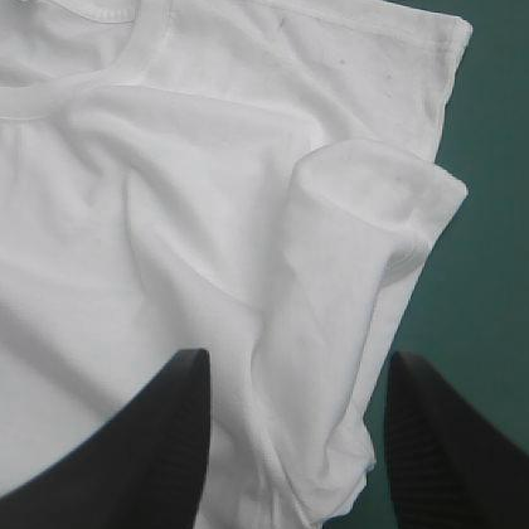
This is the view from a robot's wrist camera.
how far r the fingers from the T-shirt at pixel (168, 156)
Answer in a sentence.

That's about 9.9 inches.

